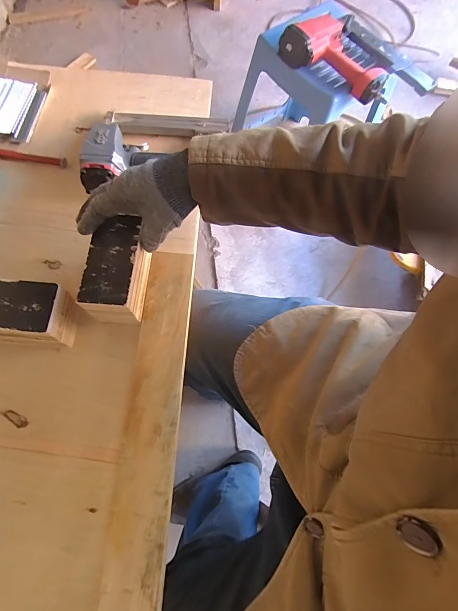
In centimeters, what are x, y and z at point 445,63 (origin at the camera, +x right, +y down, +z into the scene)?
(82.4, -93.1, 131.1)

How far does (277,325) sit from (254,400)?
11.2cm

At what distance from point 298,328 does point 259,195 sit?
8.74 inches

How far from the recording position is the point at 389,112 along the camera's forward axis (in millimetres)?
1259

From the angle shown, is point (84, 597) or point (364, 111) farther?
point (364, 111)

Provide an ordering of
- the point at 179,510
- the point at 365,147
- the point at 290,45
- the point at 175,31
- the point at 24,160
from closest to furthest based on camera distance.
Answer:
the point at 365,147
the point at 24,160
the point at 290,45
the point at 179,510
the point at 175,31

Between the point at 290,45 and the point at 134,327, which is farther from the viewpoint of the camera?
the point at 290,45

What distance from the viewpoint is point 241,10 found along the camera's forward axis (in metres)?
1.380

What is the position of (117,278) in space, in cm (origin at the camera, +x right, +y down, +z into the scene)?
(-13.1, -3.3, 39.6)

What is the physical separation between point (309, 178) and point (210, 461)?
85.5 centimetres

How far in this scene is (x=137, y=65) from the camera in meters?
1.385

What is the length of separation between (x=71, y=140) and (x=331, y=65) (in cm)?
65.0

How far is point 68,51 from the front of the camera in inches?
52.38

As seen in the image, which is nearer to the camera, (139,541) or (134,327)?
(139,541)

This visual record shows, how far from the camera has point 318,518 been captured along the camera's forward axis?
347 mm

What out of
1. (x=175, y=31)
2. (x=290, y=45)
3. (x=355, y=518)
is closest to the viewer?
(x=355, y=518)

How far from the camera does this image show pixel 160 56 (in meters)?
1.413

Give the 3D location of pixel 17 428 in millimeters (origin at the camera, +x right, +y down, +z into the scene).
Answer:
(-257, 146, 416)

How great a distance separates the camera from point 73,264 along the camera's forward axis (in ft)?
1.586

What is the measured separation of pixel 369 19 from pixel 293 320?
5.101ft

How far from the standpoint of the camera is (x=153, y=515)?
0.385 metres

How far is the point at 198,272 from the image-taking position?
110.4 cm

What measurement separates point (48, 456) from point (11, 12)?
1802 millimetres
